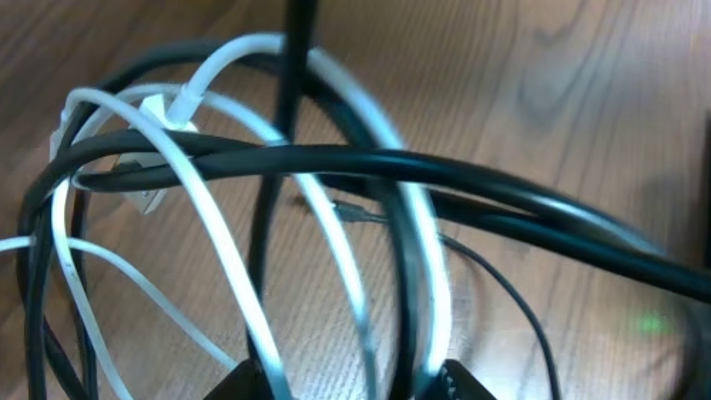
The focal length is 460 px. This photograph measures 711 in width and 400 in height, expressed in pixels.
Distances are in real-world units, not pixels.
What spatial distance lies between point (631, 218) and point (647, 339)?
0.09 metres

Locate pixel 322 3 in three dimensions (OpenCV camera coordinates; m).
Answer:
(-0.021, -0.124, 0.298)

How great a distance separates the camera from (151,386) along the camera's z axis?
200 millimetres

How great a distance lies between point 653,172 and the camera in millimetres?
379

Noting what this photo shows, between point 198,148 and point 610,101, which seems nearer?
point 198,148

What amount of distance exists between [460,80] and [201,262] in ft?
0.69

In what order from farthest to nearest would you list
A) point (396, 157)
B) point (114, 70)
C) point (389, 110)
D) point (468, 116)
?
1. point (468, 116)
2. point (389, 110)
3. point (114, 70)
4. point (396, 157)

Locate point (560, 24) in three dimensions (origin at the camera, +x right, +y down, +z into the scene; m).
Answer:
(0.168, -0.143, 0.385)

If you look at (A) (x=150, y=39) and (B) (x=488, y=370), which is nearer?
(A) (x=150, y=39)

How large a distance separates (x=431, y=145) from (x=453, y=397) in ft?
0.77

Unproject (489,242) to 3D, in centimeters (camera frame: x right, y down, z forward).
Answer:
(8.5, 2.7, 29.4)

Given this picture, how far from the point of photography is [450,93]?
1.042 ft

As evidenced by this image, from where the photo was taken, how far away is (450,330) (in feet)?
0.87

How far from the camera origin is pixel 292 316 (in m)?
0.23

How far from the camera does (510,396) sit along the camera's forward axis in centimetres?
26.9

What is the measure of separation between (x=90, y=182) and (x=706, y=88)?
0.53 m

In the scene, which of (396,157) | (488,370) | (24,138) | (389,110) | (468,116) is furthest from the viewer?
(468,116)

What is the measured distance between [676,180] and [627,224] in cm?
8.2

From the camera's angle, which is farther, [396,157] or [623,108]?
[623,108]

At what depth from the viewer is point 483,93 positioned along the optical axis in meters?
0.33

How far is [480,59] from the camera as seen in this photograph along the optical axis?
0.34 metres

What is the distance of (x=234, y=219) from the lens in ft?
0.77

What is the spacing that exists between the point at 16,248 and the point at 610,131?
15.64 inches
